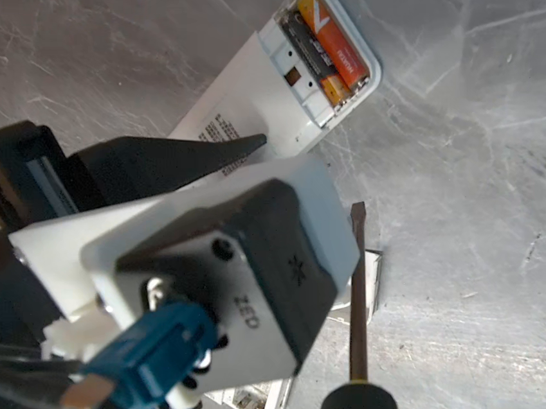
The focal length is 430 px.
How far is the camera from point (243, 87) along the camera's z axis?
240 millimetres

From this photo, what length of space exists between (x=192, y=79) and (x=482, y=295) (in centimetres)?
18.7

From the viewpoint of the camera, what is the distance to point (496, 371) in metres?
0.192

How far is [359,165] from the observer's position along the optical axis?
0.213m

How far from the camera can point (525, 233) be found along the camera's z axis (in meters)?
0.175

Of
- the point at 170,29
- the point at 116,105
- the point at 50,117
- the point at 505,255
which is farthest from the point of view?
the point at 50,117

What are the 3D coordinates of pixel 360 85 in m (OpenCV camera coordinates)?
(0.042, -0.052, 0.205)

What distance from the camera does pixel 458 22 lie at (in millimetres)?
178

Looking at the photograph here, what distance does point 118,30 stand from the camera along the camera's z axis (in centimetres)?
27.9

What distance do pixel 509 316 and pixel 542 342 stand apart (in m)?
0.019

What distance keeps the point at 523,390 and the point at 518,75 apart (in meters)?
0.138

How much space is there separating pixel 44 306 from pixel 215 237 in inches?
3.64

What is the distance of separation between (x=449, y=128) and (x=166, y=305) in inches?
5.68

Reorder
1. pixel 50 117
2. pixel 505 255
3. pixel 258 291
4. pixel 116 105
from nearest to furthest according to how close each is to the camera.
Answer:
pixel 258 291 < pixel 505 255 < pixel 116 105 < pixel 50 117

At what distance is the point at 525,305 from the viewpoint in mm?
180

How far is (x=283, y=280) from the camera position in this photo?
0.091 m

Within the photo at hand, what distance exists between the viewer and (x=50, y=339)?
0.152 m

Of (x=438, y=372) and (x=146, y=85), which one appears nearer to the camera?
(x=438, y=372)

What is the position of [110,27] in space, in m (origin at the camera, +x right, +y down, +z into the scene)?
(-0.089, -0.093, 0.282)

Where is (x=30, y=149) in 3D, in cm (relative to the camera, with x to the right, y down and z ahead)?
(-7.2, -1.5, 15.4)

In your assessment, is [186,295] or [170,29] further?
[170,29]

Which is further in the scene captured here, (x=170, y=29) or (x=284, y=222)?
(x=170, y=29)
